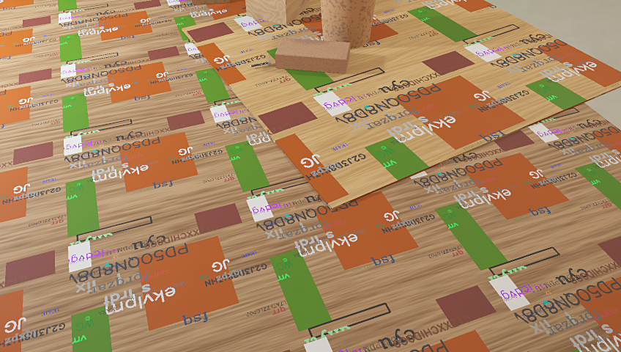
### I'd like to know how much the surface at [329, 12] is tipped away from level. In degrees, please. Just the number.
86

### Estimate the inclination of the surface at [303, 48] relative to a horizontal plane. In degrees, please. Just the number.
0

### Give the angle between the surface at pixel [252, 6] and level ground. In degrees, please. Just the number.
90

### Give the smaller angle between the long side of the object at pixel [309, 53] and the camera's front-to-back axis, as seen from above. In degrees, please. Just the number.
80

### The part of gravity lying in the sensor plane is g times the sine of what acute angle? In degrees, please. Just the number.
47

